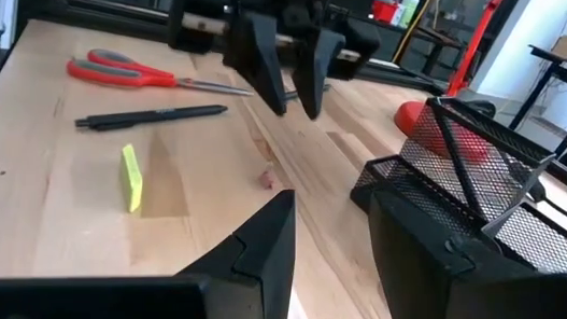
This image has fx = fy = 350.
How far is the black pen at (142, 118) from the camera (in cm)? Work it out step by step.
True span: about 14.2 cm
Endpoints: (75, 125), (225, 111)
Span in pixels = sqrt((225 - 75)^2 + (125 - 111)^2) = 151 px
Distance = focal length * true span / span in pixels = 350 * 14.2 / 151 = 32.9 cm
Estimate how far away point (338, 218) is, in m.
0.289
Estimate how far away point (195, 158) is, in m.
0.293
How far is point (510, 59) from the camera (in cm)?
408.1
